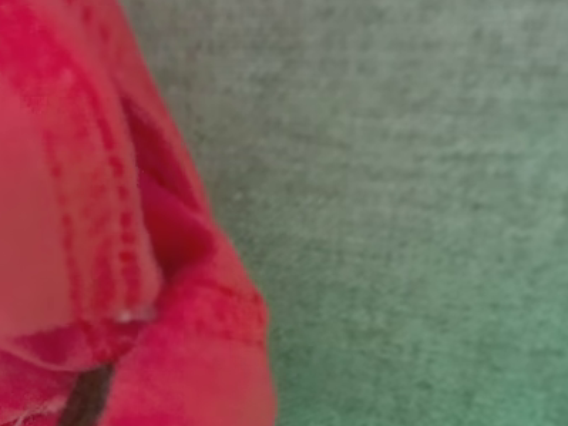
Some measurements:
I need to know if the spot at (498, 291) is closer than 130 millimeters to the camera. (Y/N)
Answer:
Y
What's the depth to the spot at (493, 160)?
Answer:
74 millimeters
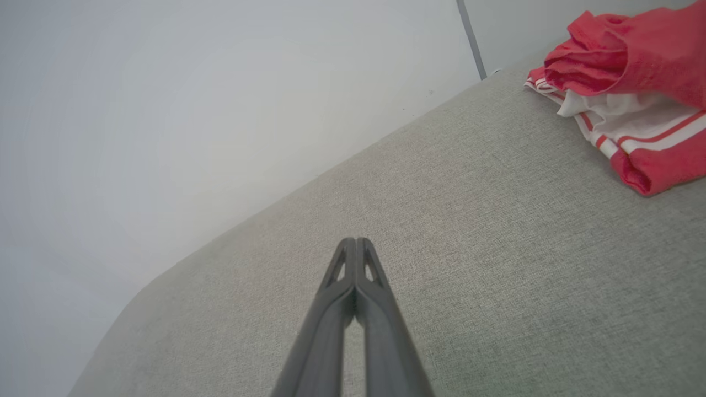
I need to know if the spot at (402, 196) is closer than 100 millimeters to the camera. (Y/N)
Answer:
N
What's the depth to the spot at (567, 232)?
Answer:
159 millimeters
